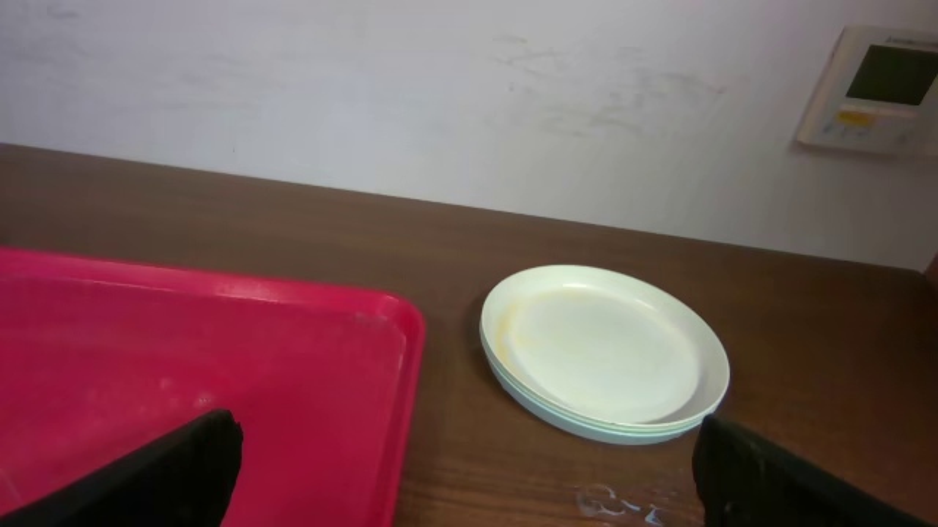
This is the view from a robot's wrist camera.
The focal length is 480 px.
(1) What forward distance along the approach axis separates the fingertips from the white plate near (597, 341)?
A) 259 millimeters
B) 27 millimeters
C) 122 millimeters
D) 58 millimeters
Solution: A)
(2) On which side, left or right, of the fingers is the white plate near (597, 341)?
A) right
B) left
Solution: A)
